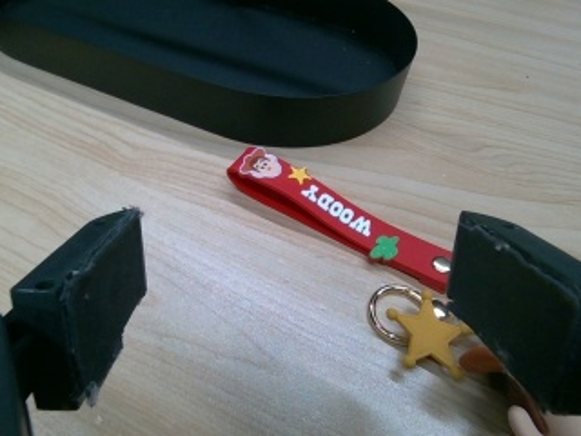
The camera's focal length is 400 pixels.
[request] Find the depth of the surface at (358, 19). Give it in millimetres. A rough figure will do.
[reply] 278 mm from the camera.
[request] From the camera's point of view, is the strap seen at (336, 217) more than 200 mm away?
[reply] No
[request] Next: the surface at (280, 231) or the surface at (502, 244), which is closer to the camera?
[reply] Looks like the surface at (502, 244).
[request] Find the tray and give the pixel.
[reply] (242, 93)
